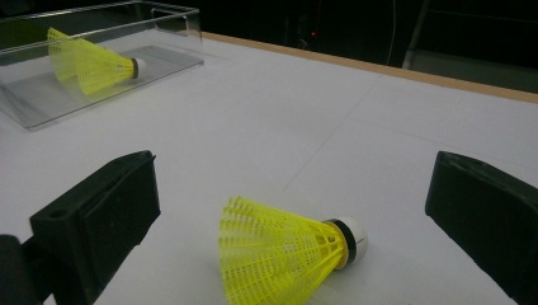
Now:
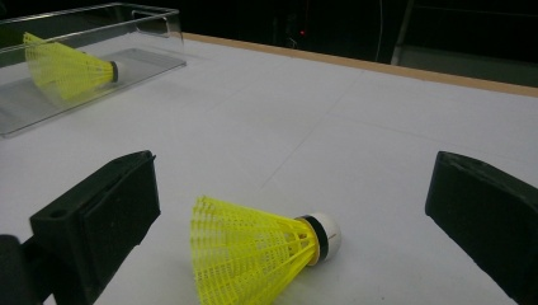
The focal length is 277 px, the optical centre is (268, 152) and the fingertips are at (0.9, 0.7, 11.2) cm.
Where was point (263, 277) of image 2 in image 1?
[291, 278]
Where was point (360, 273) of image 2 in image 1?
[385, 279]
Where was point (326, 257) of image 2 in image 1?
[353, 261]
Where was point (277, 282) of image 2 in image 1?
[305, 285]
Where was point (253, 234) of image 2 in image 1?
[283, 236]
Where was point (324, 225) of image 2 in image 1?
[352, 229]
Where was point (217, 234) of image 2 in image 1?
[246, 234]
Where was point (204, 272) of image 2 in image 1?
[232, 271]
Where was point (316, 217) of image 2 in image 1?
[344, 221]
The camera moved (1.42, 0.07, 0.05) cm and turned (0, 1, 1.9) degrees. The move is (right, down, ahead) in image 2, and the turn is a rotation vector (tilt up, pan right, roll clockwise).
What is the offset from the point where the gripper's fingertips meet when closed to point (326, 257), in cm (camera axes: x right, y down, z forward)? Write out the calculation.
Match in image 1: (353, 261)
Lens distortion: small
Corrected for the turn = (353, 261) rotated by (0, -1, -1.9) degrees = (351, 258)
Disparity in x = 351 - 326 = 25 px
Pixels from centre = 351 - 268 = 83 px
Depth = (focal length * move right - pixels from centre * move ahead) / disparity = (277 * 1.42 - 83 * 0.05) / 25 = (393.34 - 4.15) / 25 = 389.19 / 25 = 15.6 cm
Right of the camera = (x - centre x) * depth / focal length = (326 - 268) * 15.6 / 277 = 3.3 cm
Down from the camera = (y - centre y) * depth / focal length = (257 - 152) * 15.6 / 277 = 5.9 cm
From the fingertips = (right, down, depth) - fingertips = (3.3, 5.9, 15.6) - (0.9, 0.7, 11.2) = (2.4, 5.2, 4.4) cm
Between the fingers? no
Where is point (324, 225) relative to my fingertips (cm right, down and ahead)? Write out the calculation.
Match in image 1: (352, 229)
Lens distortion: small
Corrected for the turn = (352, 229) rotated by (0, -1, -1.9) degrees = (349, 226)
Disparity in x = 349 - 324 = 25 px
Pixels from centre = 349 - 268 = 81 px
Depth = (focal length * move right - pixels from centre * move ahead) / disparity = (277 * 1.42 - 81 * 0.05) / 25 = (393.34 - 4.05) / 25 = 389.29 / 25 = 15.6 cm
Right of the camera = (x - centre x) * depth / focal length = (324 - 268) * 15.6 / 277 = 3.2 cm
Down from the camera = (y - centre y) * depth / focal length = (225 - 152) * 15.6 / 277 = 4.1 cm
From the fingertips = (right, down, depth) - fingertips = (3.2, 4.1, 15.6) - (0.9, 0.7, 11.2) = (2.3, 3.4, 4.4) cm
Between the fingers? no
